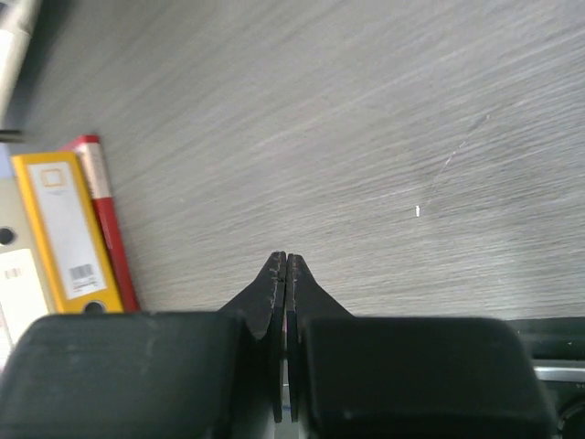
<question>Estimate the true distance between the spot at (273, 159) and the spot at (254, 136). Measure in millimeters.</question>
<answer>33 mm</answer>
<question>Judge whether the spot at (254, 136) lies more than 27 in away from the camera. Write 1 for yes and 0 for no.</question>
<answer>0</answer>
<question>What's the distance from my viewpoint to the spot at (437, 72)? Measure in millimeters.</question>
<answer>264 mm</answer>
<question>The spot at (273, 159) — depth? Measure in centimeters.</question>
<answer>36 cm</answer>
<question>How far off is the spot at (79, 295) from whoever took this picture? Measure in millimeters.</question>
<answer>468 mm</answer>
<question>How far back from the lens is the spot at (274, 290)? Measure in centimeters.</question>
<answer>10 cm</answer>
